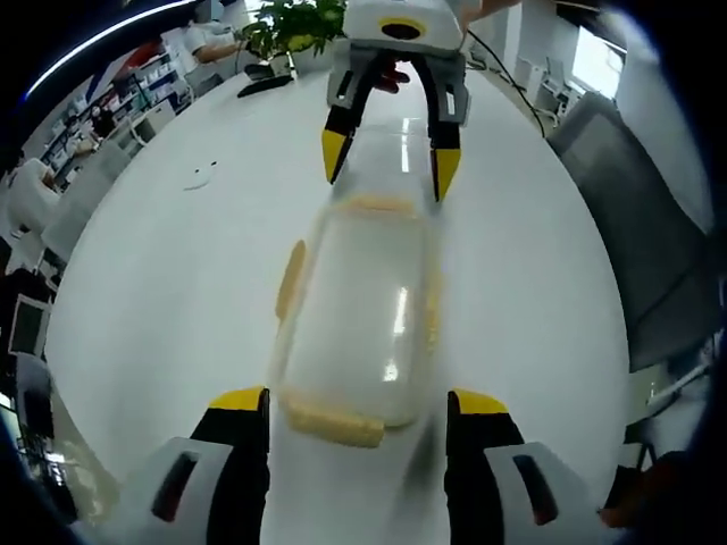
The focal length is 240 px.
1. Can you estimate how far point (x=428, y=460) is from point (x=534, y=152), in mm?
437
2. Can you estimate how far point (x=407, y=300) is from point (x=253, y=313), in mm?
123
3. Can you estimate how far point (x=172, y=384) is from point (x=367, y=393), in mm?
181
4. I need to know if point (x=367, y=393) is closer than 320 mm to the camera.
yes
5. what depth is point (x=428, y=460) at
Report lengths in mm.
126
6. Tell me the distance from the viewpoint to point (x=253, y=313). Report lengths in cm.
18.4
